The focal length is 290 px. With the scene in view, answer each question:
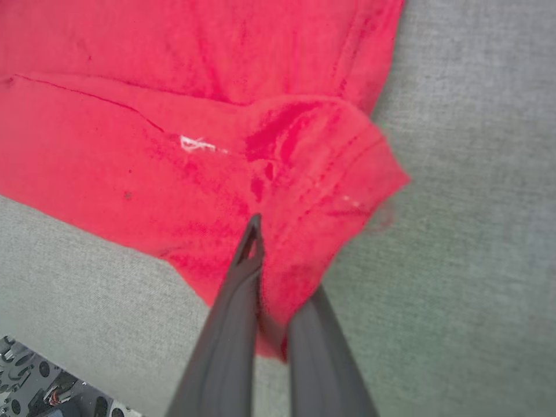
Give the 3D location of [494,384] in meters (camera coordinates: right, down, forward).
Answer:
(0.080, 0.065, 0.104)

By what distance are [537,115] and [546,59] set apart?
0.02m

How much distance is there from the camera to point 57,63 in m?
0.16

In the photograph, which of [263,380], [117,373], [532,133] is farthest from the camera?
[117,373]

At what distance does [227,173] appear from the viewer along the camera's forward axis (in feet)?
0.39

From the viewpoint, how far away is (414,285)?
110mm

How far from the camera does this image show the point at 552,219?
0.10 meters

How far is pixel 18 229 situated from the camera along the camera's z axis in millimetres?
172

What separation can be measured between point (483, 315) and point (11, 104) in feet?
0.87

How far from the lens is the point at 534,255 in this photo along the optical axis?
99 millimetres

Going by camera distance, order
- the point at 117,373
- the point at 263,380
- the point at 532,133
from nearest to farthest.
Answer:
the point at 532,133 → the point at 263,380 → the point at 117,373

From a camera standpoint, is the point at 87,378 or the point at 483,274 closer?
the point at 483,274

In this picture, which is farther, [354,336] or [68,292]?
[68,292]

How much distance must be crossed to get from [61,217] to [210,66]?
0.12m

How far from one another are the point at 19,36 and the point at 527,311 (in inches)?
11.90

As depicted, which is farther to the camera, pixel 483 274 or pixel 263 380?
pixel 263 380

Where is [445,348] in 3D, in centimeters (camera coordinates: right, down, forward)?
(6.3, 5.3, 10.8)

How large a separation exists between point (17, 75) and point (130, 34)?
8.7 centimetres

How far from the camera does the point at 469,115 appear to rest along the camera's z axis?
104 millimetres

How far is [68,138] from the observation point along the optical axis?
0.15 meters

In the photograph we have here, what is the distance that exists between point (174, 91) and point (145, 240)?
0.07 meters

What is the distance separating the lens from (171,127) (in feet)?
0.42

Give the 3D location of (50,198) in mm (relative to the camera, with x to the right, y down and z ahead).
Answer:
(-133, -6, 158)
